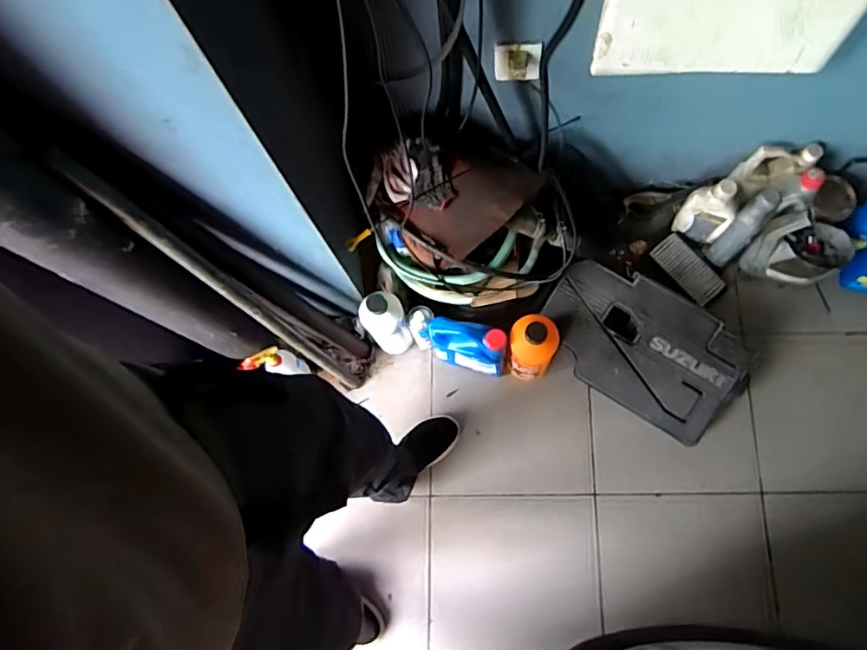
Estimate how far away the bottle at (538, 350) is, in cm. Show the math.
Edges: (533, 314), (533, 379)
Real span ≈ 15.7 cm
Span in pixels = 379 - 314 = 65 px
Focal length ≈ 550 px
Depth = focal length * real span / span in pixels = 550 * 15.7 / 65 = 132.8 cm
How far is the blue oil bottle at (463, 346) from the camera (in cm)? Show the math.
Edges: (427, 331), (507, 353)
Real span ≈ 20.4 cm
Span in pixels = sqrt((507 - 427)^2 + (353 - 331)^2) = 83 px
Depth = focal length * real span / span in pixels = 550 * 20.4 / 83 = 135.2 cm
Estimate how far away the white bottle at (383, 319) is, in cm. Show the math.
Edges: (367, 295), (407, 351)
Real span ≈ 17.1 cm
Span in pixels = sqrt((407 - 367)^2 + (351 - 295)^2) = 69 px
Depth = focal length * real span / span in pixels = 550 * 17.1 / 69 = 136.3 cm
